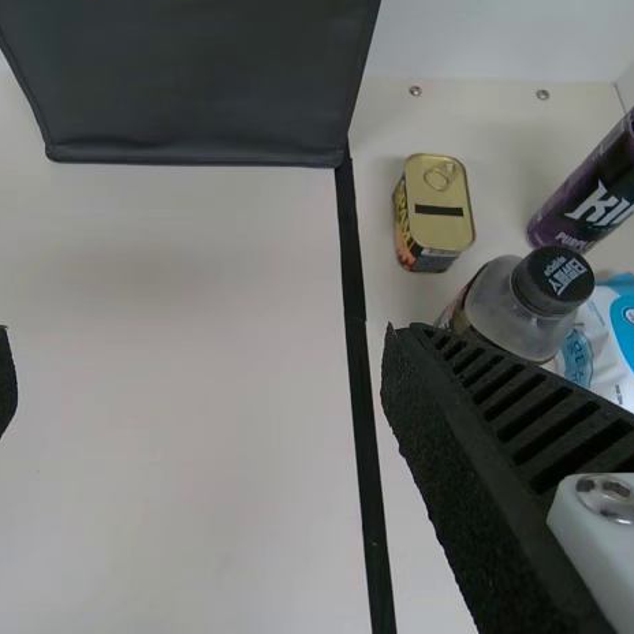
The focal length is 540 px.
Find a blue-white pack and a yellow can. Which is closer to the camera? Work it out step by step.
Blue-white pack: pixel (630, 350), depth ≈ 41.3 cm
Yellow can: pixel (436, 204), depth ≈ 47.4 cm
Depths: 41.3 < 47.4
Closer: blue-white pack
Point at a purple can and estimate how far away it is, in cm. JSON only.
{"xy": [605, 183], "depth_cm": 41.6}
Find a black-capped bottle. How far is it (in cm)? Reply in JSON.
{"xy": [524, 308], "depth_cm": 31.8}
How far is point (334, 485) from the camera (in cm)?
41.7
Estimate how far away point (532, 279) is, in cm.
30.6
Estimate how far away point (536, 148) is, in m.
0.56
